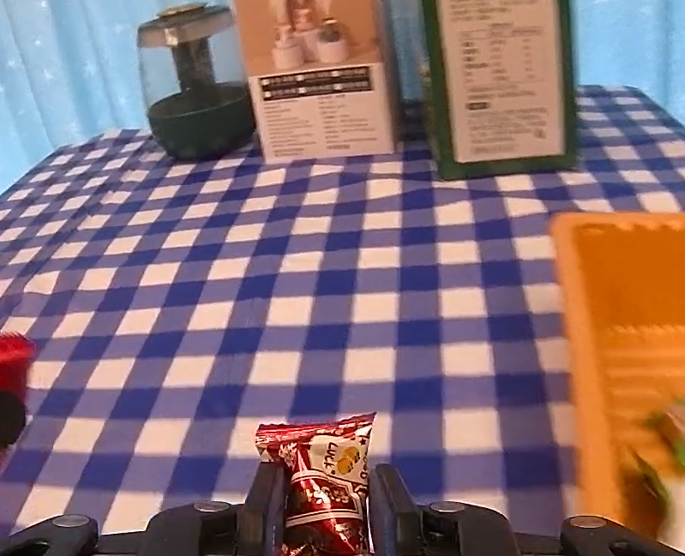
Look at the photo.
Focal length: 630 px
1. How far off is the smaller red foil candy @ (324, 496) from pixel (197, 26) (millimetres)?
approximately 603 mm
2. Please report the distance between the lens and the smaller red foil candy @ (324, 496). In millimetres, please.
approximately 131 mm
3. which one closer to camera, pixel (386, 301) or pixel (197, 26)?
pixel (386, 301)
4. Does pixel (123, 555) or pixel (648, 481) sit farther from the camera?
pixel (648, 481)
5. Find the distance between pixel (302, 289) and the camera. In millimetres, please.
approximately 435 mm
